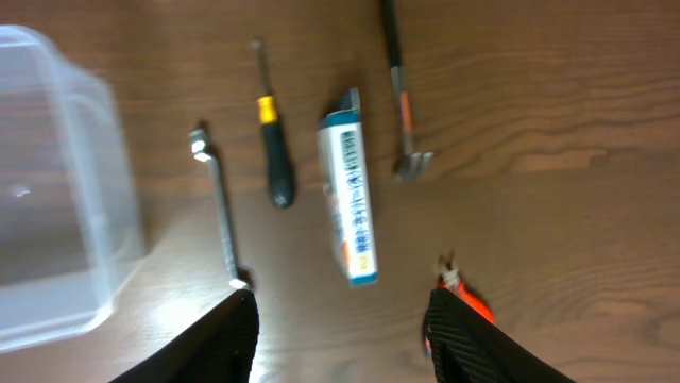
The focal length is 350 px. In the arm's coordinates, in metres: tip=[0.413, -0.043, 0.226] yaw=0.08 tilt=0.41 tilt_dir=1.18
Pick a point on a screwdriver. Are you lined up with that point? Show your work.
Screwdriver: at (282, 177)
Where the gripper would land: (290, 210)
Gap right in the picture ≈ -0.007 m
Gap up in the picture ≈ 0.032 m
Picture right, in the arm's axes = (cos(yaw), sin(yaw)) = (cos(0.08), sin(0.08)) = (0.997, 0.080)
Picture up, in the arm's axes = (-sin(yaw), cos(yaw)) = (-0.080, 0.997)
Move = gap right × picture right + gap up × picture up = -0.007 × (0.997, 0.080) + 0.032 × (-0.080, 0.997) = (-0.010, 0.031) m
Goal = tip + move = (0.413, -0.043) + (-0.010, 0.031) = (0.403, -0.012) m
Distance to move = √((-0.010)² + 0.031²) = 0.033 m
Lined up (within 0.02 m)? 0.033 ≥ 0.02, so no
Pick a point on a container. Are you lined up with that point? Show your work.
Container: at (71, 244)
Where the gripper would land: (290, 210)
Gap right in the picture ≈ -0.190 m
Gap up in the picture ≈ -0.027 m
Picture right, in the arm's axes = (cos(yaw), sin(yaw)) = (cos(0.08), sin(0.08)) = (0.997, 0.080)
Picture up, in the arm's axes = (-sin(yaw), cos(yaw)) = (-0.080, 0.997)
Move = gap right × picture right + gap up × picture up = -0.190 × (0.997, 0.080) + (-0.027) × (-0.080, 0.997) = (-0.187, -0.042) m
Goal = tip + move = (0.413, -0.043) + (-0.187, -0.042) = (0.226, -0.085) m
Distance to move = √((-0.187)² + (-0.042)²) = 0.192 m
Lined up (within 0.02 m)? 0.192 ≥ 0.02, so no
